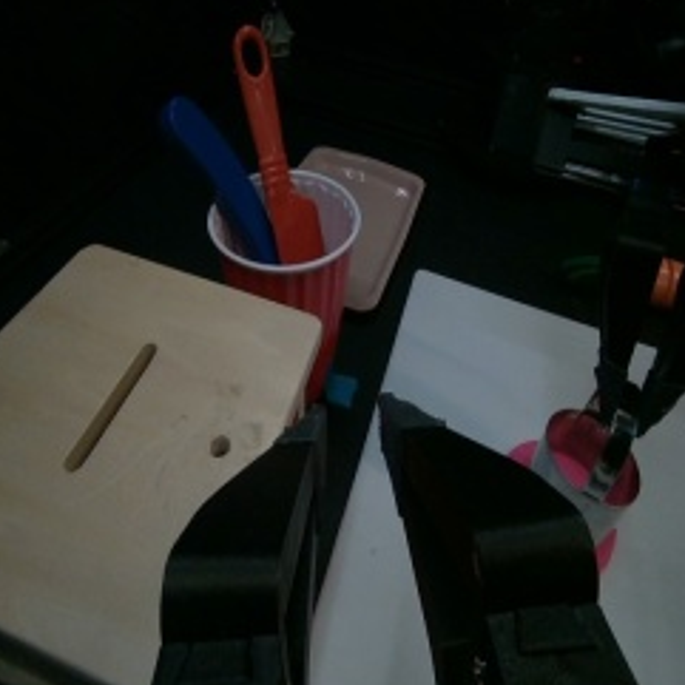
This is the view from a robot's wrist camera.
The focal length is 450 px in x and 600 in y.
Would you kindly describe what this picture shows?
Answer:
A dim view between two black gripper fingers shows a pale wooden block or box, a red cup holding blue and orange-red utensils, and a white board where another gripper holds a small cylinder with a pink inside.
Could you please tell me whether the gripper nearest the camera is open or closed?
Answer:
It is open.
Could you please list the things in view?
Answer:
Wooden block or box, red cup, blue and orange-red utensils, pinkish tray, white board, small cylinder, pink material, black grippers.
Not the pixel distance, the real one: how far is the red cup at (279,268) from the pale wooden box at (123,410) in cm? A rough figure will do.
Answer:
Somewhere around 10 cm.
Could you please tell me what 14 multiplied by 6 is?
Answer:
14 multiplied by 6 is 84.
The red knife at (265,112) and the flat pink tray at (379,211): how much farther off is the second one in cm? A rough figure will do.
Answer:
About 21 cm further away.
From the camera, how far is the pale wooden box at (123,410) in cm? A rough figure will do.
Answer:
I'd say 19 cm.
